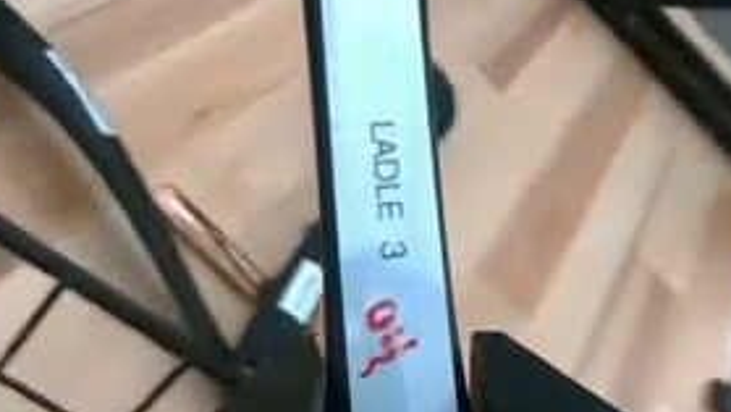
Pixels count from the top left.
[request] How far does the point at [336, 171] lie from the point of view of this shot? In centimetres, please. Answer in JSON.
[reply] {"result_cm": 9}
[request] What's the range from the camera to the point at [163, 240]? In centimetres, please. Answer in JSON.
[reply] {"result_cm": 31}
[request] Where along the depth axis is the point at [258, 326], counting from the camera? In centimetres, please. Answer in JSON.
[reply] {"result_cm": 31}
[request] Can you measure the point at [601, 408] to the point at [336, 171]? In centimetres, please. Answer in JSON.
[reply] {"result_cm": 4}
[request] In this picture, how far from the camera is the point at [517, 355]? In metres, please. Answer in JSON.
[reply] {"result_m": 0.10}
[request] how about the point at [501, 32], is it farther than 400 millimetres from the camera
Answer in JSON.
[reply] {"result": true}
